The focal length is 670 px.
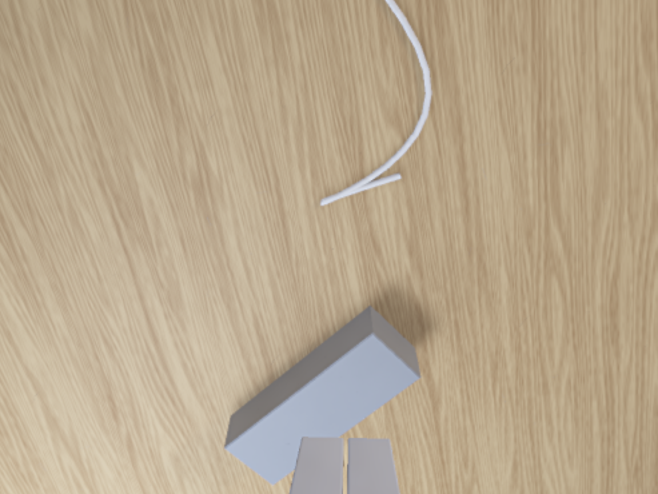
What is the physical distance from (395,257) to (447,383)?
0.113 m

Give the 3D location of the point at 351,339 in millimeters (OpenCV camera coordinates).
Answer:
(15, 62, 446)

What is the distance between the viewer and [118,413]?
0.503 metres

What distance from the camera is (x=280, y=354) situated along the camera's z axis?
48.1cm

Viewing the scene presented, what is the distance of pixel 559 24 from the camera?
1.252 feet

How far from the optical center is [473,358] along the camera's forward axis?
0.482 metres

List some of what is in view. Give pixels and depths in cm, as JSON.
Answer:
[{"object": "block", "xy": [323, 394], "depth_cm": 45.1}]

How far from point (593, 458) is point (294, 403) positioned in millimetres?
250

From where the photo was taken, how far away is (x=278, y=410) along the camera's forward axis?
45.7 centimetres

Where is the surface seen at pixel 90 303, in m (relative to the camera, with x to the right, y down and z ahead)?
(-0.164, 0.039, 0.462)

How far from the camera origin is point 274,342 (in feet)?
1.562

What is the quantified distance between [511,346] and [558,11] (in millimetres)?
229

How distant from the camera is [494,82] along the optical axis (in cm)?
39.6

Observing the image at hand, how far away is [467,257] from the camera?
1.466 feet

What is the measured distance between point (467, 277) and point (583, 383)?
131mm
